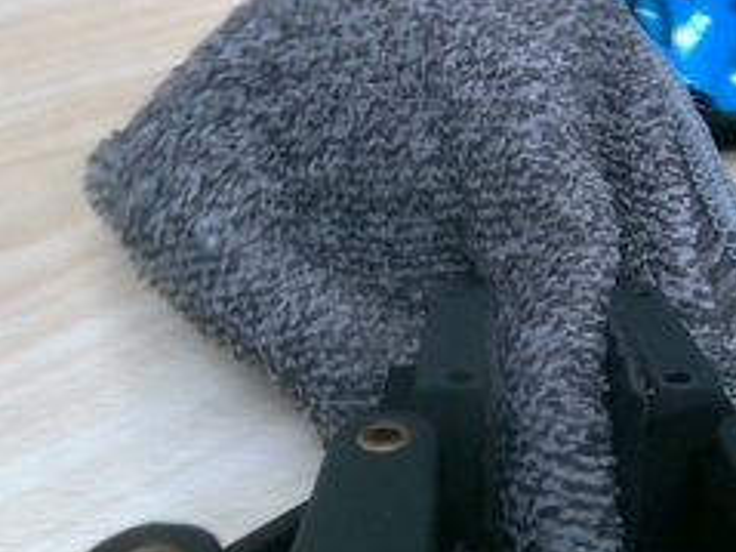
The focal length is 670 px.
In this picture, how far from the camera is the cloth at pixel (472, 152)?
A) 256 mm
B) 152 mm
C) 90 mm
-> C
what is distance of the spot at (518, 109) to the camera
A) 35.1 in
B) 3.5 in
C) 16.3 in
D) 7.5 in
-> B
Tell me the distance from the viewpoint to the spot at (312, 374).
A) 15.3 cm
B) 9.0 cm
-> B
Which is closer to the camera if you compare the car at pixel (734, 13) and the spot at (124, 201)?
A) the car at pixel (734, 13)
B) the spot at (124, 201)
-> B
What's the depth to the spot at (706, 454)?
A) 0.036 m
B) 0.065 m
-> B
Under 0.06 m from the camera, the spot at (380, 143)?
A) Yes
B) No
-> B
